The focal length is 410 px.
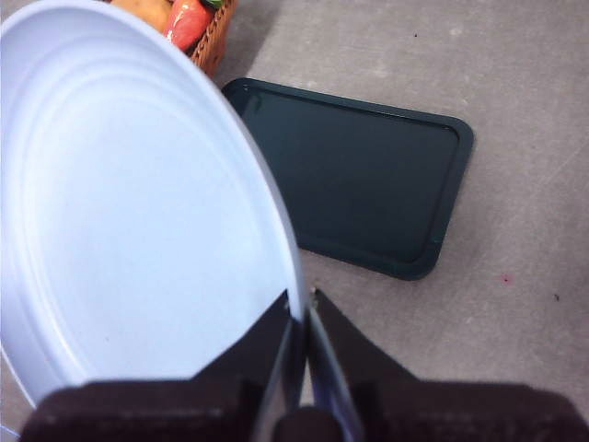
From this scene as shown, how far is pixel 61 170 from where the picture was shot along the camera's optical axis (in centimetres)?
19.1

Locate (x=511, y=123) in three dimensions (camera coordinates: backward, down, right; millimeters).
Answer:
(-388, -89, 195)

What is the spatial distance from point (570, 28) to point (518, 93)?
99mm

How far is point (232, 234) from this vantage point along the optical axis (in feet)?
0.504

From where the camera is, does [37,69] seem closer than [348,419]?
No

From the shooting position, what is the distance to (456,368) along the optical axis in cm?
31.4

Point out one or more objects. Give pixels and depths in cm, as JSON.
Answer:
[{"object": "dark flat tray", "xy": [368, 179], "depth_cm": 38.8}, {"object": "blue plate", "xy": [138, 203], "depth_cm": 17.5}]

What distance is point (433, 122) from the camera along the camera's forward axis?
39.7cm

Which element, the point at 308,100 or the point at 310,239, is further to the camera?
the point at 308,100

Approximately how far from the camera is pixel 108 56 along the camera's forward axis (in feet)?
0.513

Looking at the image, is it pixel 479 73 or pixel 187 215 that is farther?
pixel 479 73

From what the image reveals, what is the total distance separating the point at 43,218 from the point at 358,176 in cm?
26.3

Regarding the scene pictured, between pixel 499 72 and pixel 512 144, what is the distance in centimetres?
8.5

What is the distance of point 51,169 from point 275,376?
0.534 feet

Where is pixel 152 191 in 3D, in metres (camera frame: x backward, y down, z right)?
(-0.170, -0.012, -0.061)

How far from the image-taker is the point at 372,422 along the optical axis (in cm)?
6.3

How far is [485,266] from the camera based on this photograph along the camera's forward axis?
34.0 cm

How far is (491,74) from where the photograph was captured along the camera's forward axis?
414 mm
